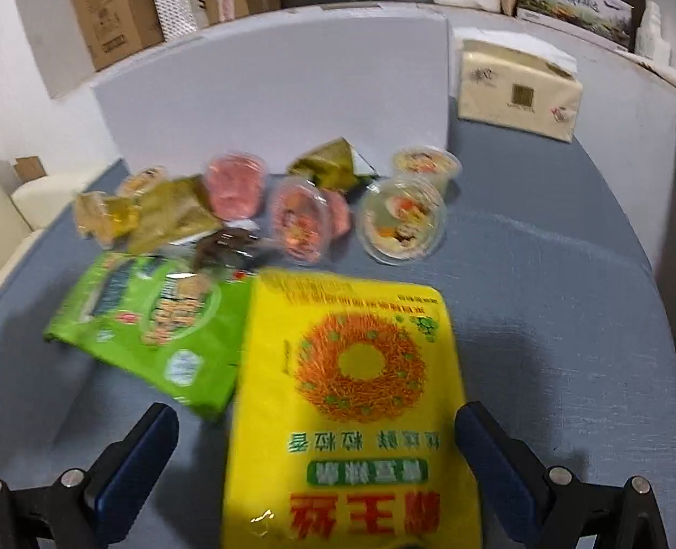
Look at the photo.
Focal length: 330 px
How far off is the spot at (312,541) from whoever took this picture in centimetres? Use a full sentence.

From the lens, the spot at (312,541) is about 7.4 cm away.

How far does the camera sit from the yellow snack bag located at (346,424) in centimetres? Use a full sentence.

Looking through the camera, the yellow snack bag located at (346,424) is about 9.8 cm away.

Where along the depth axis is the tissue pack located at (520,88), counting from the camera in centimetres? Use a full sentence.

The image puts the tissue pack located at (520,88) at a depth of 26.3 cm.

How far back from the lens is the spot at (406,491) in centimetres? Use a full sentence.

Measured from the camera, the spot at (406,491) is 8.4 cm away.

What's the distance from my viewpoint to the spot at (408,150) in centimetres? Use a full sentence.

In camera coordinates, the spot at (408,150) has a depth of 20.5 cm.

What depth would a depth sensor at the camera report for the spot at (306,72) in centimetres? Use a full sentence.

The spot at (306,72) sits 18.4 cm from the camera.

Depth comparison between the spot at (578,352) and the spot at (441,533): which is farther? Use a full sentence.

Comparing the spot at (578,352) with the spot at (441,533), the object at greater depth is the spot at (578,352).

